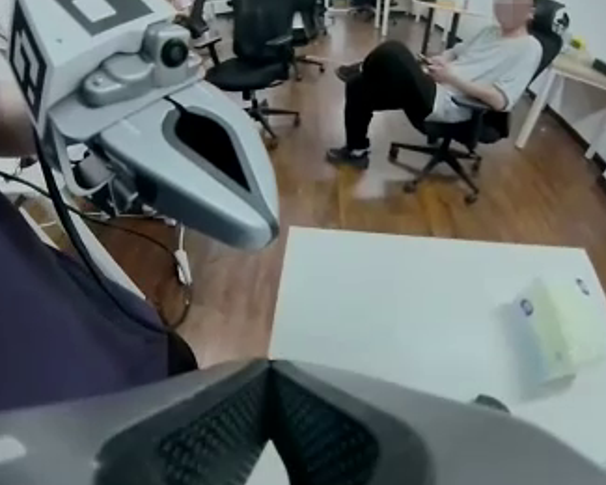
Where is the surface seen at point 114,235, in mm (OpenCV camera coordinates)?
(-1137, -26, 1488)

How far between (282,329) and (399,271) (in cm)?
20.6

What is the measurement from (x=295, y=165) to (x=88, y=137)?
182.0 cm

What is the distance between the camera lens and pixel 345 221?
1.564m

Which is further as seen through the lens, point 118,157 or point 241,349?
point 241,349

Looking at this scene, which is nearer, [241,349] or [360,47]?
[241,349]

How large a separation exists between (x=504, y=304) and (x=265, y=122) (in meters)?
1.997

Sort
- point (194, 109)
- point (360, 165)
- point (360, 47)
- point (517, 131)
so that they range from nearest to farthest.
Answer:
point (194, 109), point (360, 165), point (517, 131), point (360, 47)

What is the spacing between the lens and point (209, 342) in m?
1.151

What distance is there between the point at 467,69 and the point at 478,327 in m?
1.417

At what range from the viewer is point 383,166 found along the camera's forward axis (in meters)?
1.852

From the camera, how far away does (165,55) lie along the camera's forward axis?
124 mm

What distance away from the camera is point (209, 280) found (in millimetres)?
1332

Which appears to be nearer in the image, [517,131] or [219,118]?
[219,118]

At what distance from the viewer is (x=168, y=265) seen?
1376mm

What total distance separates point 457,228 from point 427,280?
1.307 meters

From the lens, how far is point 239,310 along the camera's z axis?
1.244 meters

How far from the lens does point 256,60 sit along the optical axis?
1796 millimetres

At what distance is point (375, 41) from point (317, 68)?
1717 millimetres

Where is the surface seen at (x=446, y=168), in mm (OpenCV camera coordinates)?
(1023, -506, 1856)

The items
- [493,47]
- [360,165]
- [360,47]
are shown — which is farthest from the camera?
[360,47]

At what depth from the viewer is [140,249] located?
1.436 metres

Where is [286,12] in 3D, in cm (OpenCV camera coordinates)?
(-8.8, -163.3, 163.5)
